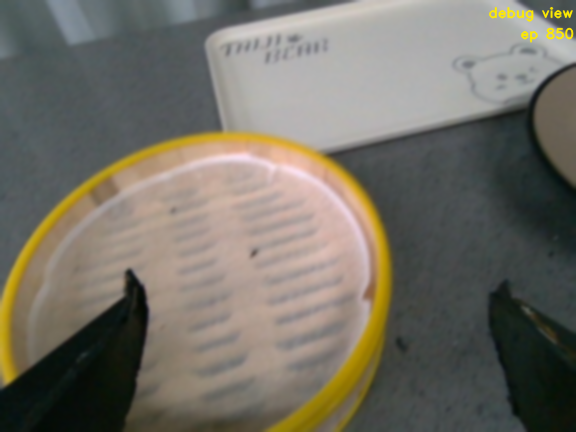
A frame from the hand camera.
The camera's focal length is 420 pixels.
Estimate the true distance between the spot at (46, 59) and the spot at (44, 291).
46.0 cm.
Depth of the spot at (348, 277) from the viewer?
25.2 cm.
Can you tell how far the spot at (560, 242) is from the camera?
30.1 cm.
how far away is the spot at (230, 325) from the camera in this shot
24.3 cm.
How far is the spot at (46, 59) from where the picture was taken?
57.1 cm.
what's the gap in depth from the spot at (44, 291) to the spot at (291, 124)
16.2 cm.
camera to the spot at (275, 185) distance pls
31.0 cm.
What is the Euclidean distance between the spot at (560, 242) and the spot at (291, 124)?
24.8 cm.
